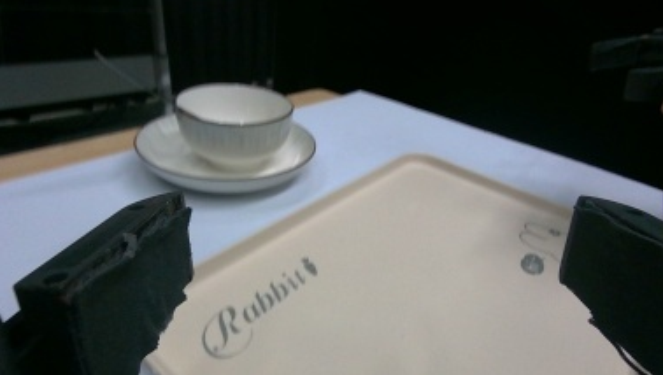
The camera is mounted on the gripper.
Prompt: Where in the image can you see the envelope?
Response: Not in the image

Prompt: Where in the image can you see the tray?
Response: <407, 274>

